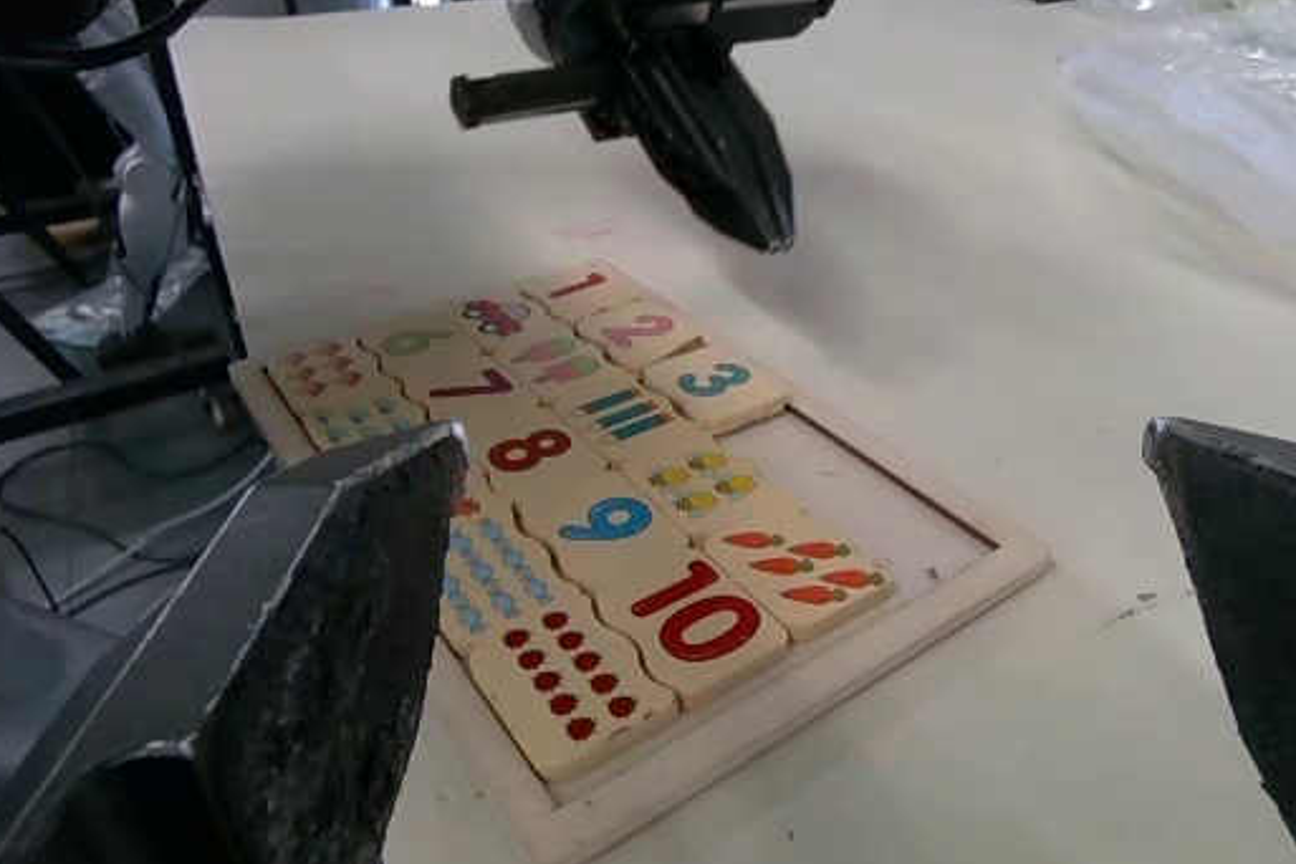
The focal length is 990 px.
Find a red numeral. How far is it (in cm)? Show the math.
Pixel: (519, 453)
Opposite edges: (492, 462), (573, 440)
Apparent size = √((573 - 492)² + (462 - 440)²) = 84 px
Actual size ≈ 2.1 cm
Distance = focal length × actual size / apparent size = 990 × 2.1 / 84 = 24.8 cm
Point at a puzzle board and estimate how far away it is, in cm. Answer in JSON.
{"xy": [693, 559], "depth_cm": 21.4}
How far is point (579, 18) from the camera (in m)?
0.280
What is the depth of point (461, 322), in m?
0.312
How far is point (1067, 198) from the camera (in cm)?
40.3
